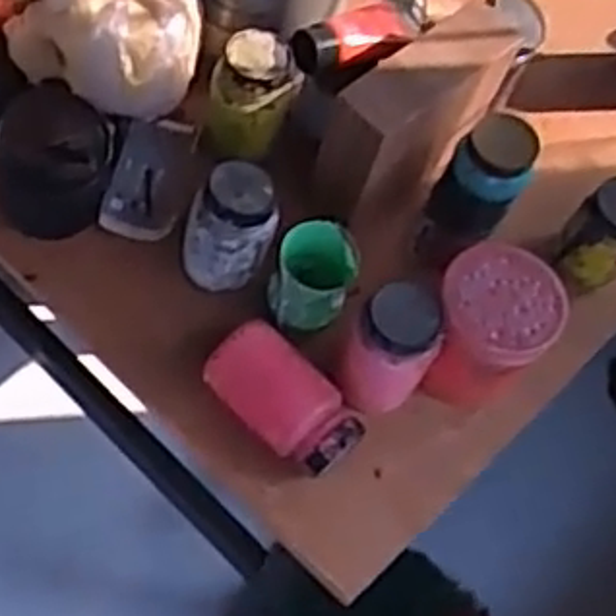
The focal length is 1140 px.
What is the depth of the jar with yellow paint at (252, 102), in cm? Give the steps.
Endpoints: (275, 34), (217, 154)
True size ≈ 10.8 cm
Size in the image = √((275 − 217)² + (154 − 34)²) = 133 px
Distance from the camera = focal length × true size / size in the image = 1140 × 10.8 / 133 = 92.6 cm
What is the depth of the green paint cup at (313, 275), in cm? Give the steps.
Endpoints: (313, 218), (313, 331)
True size ≈ 8.7 cm
Size in the image = 331 − 218 = 113 px
Distance from the camera = focal length × true size / size in the image = 1140 × 8.7 / 113 = 87.8 cm
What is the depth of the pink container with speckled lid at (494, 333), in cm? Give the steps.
Endpoints: (505, 242), (472, 406)
True size ≈ 12.6 cm
Size in the image = √((505 − 472)² + (406 − 242)²) = 167 px
Distance from the camera = focal length × true size / size in the image = 1140 × 12.6 / 167 = 86.0 cm
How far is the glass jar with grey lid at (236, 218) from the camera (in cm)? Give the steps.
Endpoints: (254, 163), (206, 290)
True size ≈ 10.5 cm
Size in the image = √((254 − 206)² + (290 − 163)²) = 136 px
Distance from the camera = focal length × true size / size in the image = 1140 × 10.5 / 136 = 88.0 cm
